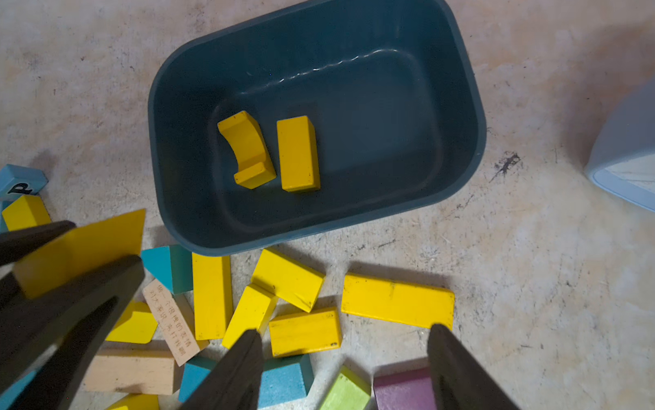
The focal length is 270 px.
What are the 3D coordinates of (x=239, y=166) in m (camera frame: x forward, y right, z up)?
(0.260, -0.082, 0.034)

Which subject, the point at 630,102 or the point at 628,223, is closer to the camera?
the point at 630,102

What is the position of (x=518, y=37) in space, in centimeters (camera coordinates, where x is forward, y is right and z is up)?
(24.3, 18.0, 14.7)

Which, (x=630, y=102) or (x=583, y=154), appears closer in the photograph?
(x=630, y=102)

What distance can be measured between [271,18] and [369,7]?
0.079m

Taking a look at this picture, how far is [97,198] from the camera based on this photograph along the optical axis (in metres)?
0.304

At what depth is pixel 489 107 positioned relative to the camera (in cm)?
24.1

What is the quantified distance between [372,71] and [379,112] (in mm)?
39

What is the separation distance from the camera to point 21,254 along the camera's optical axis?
0.377 ft

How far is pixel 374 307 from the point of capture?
22.9cm

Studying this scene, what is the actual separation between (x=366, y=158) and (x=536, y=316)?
18.8 centimetres

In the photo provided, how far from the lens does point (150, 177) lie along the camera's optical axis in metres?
0.296

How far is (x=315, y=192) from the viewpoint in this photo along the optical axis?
0.258 m

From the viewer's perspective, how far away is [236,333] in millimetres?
237

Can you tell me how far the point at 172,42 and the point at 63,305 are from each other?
304 mm

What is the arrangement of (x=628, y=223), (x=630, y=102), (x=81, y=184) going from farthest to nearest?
(x=81, y=184) > (x=628, y=223) > (x=630, y=102)

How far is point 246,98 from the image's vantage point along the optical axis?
277 millimetres

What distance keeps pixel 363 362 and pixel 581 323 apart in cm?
18.0

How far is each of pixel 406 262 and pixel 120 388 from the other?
0.914ft

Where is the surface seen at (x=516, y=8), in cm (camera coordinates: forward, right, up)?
(24.6, 18.2, 17.5)

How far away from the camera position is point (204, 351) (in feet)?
0.877

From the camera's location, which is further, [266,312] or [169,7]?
[169,7]

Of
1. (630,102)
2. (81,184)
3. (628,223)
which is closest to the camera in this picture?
(630,102)
